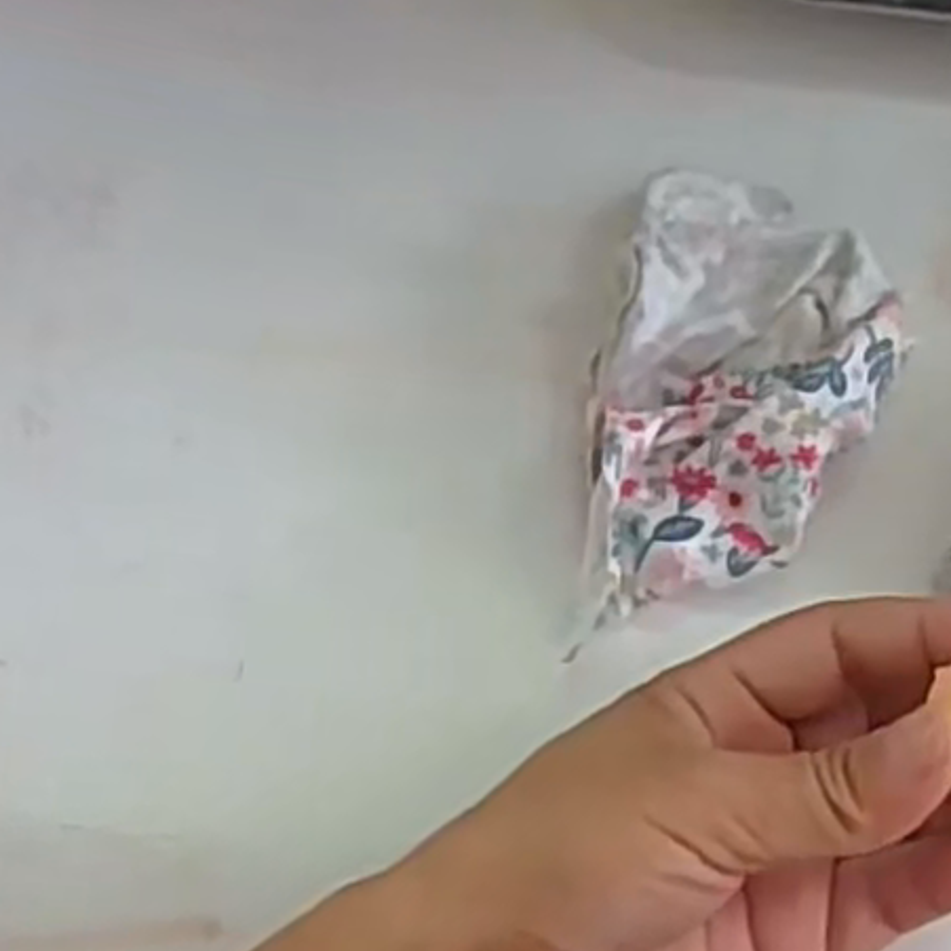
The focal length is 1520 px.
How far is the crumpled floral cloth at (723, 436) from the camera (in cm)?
37.9
